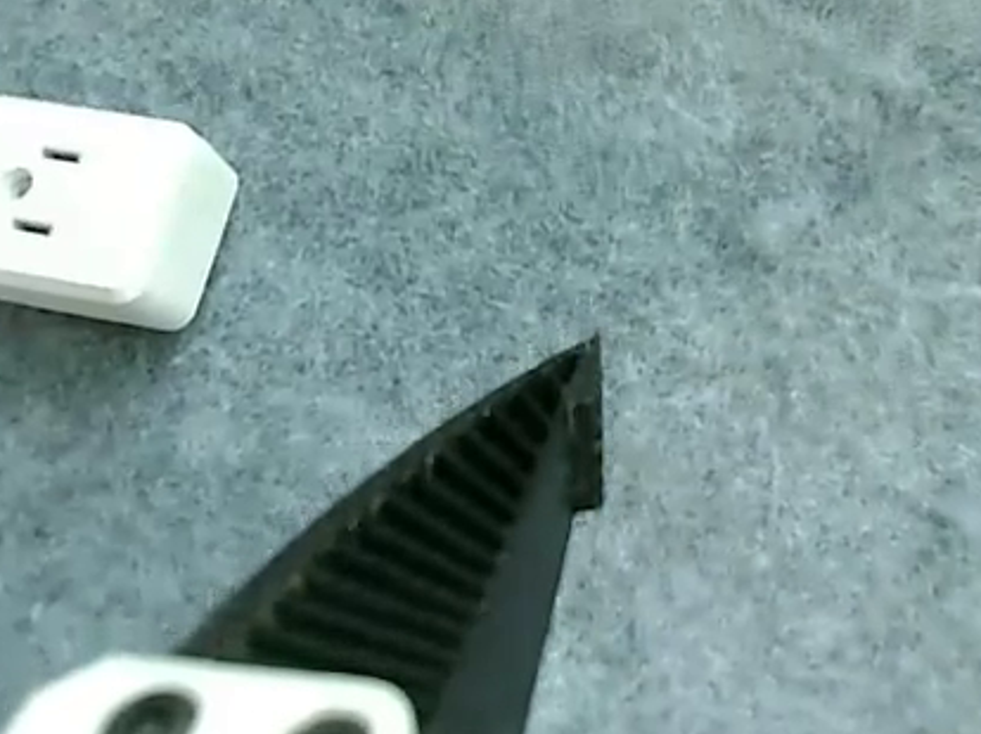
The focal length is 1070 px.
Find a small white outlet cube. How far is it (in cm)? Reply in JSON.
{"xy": [58, 207], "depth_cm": 15.9}
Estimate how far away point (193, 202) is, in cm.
16.5
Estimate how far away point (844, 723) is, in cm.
15.7
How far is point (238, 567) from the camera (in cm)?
16.4
